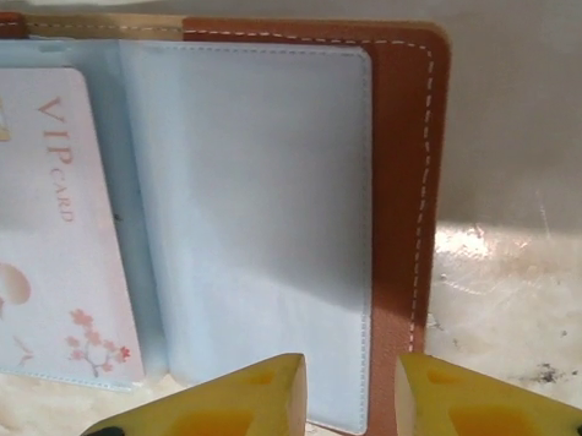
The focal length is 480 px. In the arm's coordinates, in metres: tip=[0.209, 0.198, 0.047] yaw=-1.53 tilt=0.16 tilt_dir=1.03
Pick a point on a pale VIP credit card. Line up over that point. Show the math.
Pale VIP credit card: at (42, 287)
Where the gripper would land: (364, 304)
Gap right in the picture ≈ -0.086 m
Gap up in the picture ≈ -0.001 m
Picture right, in the arm's axes = (cos(yaw), sin(yaw)) = (cos(-1.53), sin(-1.53)) = (0.041, -0.999)
Picture up, in the arm's axes = (-sin(yaw), cos(yaw)) = (0.999, 0.041)
Move = gap right * picture right + gap up * picture up = -0.086 * (0.041, -0.999) + (-0.001) * (0.999, 0.041) = (-0.005, 0.086) m
Target = tip + move = (0.209, 0.198) + (-0.005, 0.086) = (0.204, 0.284) m
Length of the move = sqrt((-0.005)^2 + 0.086^2) = 0.086 m
Lined up before the move (within 0.02 m)? 0.086 >= 0.02, so no
